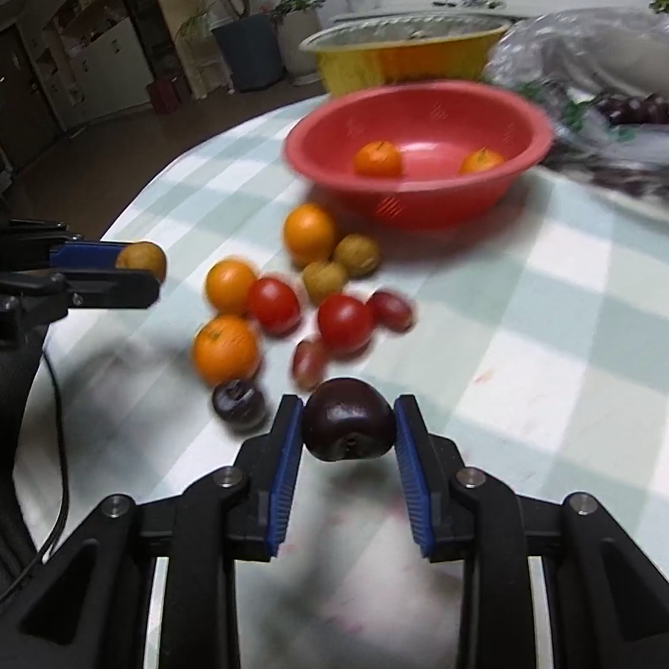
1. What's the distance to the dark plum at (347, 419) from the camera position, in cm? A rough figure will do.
11 cm
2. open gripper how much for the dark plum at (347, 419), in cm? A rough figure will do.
3 cm
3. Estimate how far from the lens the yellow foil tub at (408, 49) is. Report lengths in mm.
283 mm
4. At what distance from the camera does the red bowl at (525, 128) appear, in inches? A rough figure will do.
9 in
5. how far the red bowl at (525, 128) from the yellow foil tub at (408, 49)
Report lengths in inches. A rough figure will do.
5 in
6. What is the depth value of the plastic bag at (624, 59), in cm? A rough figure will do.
24 cm
